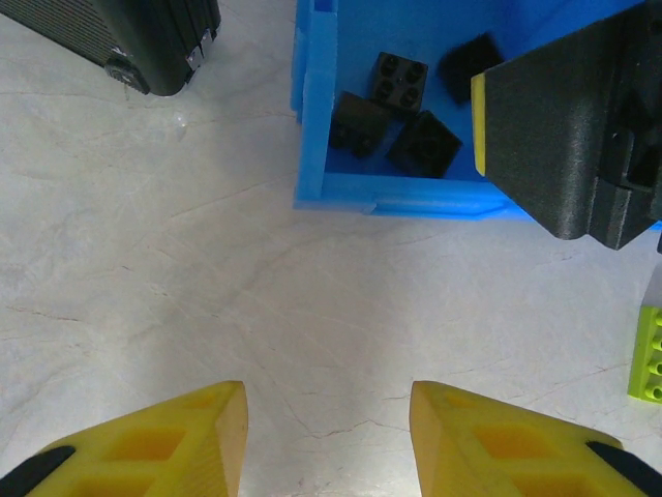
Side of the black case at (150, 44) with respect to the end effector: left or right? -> Should be left.
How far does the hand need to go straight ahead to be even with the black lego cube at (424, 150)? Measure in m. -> Something like 0.179 meters.
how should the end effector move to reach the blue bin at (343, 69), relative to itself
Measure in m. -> 0.012 meters right, 0.062 meters up and 0.220 meters forward to get there.
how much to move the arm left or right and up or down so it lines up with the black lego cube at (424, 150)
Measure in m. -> Just 0.060 meters right and 0.019 meters up.
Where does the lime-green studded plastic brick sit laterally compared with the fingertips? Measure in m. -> Best guess: 0.213 meters right.
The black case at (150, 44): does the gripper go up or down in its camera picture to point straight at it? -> That's a move up.
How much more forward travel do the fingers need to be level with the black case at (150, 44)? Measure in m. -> It's 0.138 meters.
